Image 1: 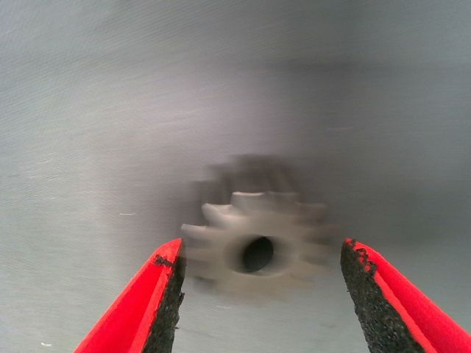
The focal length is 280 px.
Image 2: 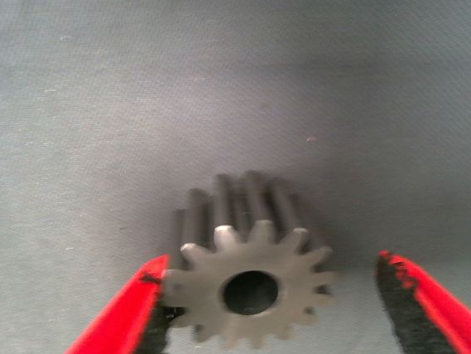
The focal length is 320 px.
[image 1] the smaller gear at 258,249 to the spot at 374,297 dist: 0.033 meters
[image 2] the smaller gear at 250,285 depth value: 0.083 meters
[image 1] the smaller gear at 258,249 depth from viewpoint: 0.084 meters
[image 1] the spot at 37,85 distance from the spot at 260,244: 0.077 meters
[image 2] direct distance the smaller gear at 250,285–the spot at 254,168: 0.031 meters
